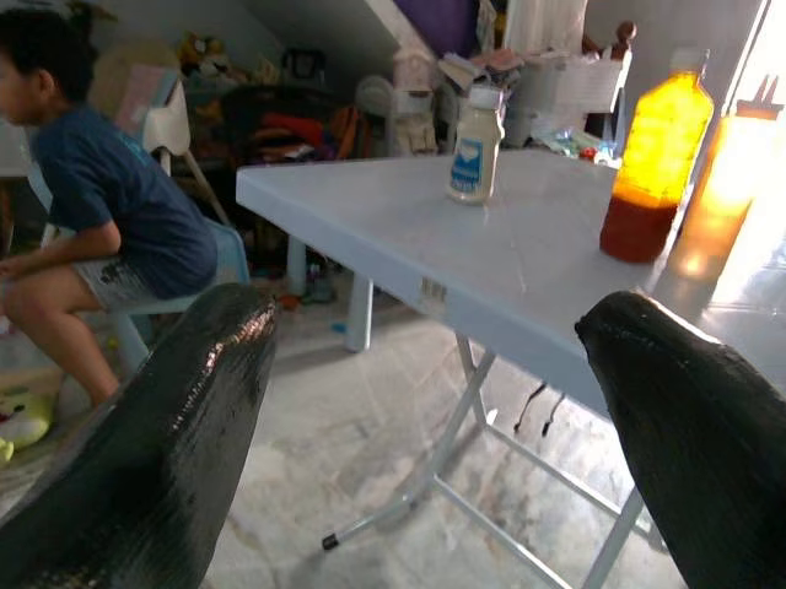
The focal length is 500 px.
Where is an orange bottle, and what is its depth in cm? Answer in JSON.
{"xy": [653, 153], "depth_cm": 47.4}
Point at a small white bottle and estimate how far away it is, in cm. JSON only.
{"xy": [475, 142], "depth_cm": 61.4}
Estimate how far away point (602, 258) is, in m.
0.515
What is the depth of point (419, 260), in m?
0.455
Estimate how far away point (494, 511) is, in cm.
112.2
